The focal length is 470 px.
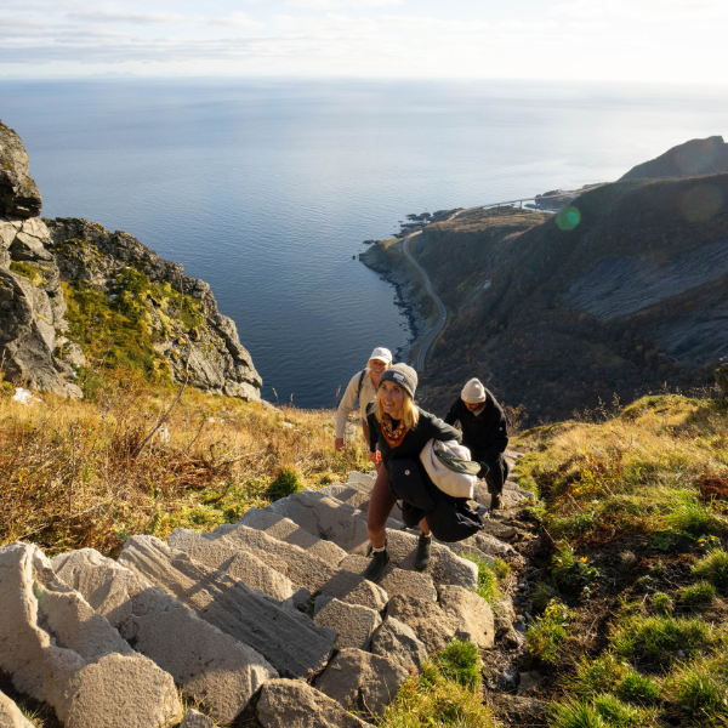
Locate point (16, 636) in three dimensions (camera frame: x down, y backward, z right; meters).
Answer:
(1.68, -2.88, -2.14)

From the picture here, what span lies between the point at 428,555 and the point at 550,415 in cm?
3738

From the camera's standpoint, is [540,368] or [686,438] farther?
[540,368]

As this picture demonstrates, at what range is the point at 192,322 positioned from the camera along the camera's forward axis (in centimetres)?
2075

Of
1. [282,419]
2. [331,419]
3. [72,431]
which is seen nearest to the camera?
[72,431]

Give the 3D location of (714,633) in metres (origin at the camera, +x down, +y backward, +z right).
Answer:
(2.03, -3.51, 2.63)

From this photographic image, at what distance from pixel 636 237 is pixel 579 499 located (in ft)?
183

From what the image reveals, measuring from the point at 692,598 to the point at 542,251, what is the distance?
62308 mm

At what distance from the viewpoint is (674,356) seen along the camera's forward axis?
3803 cm

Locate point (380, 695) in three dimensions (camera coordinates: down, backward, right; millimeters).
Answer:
(2264, -3188, 112)

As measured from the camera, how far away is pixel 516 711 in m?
3.43

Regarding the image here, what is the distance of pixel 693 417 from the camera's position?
40.7 feet

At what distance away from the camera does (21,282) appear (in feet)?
42.0

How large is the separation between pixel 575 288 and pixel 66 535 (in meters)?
57.0

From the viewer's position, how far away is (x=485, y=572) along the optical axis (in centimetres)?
485

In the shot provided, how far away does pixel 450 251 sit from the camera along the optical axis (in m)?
79.9

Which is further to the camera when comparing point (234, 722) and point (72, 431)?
point (72, 431)

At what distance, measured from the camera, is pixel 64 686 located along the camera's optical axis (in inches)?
104

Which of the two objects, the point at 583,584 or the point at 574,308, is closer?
the point at 583,584

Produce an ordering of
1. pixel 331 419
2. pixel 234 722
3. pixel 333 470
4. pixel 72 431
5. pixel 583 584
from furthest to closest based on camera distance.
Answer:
pixel 331 419 → pixel 333 470 → pixel 72 431 → pixel 583 584 → pixel 234 722

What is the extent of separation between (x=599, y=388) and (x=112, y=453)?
4082 centimetres

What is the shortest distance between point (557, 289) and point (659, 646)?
2242 inches

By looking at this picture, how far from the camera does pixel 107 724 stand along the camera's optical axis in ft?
8.31
